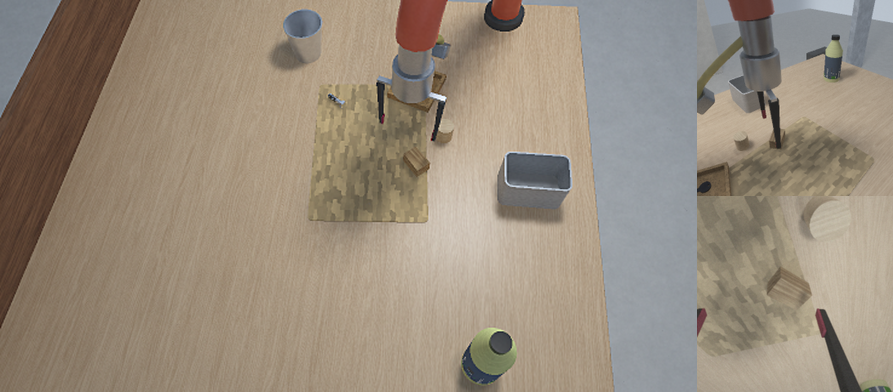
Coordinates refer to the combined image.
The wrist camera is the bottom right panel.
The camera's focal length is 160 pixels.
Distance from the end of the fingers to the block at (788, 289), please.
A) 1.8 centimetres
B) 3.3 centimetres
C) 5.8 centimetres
C
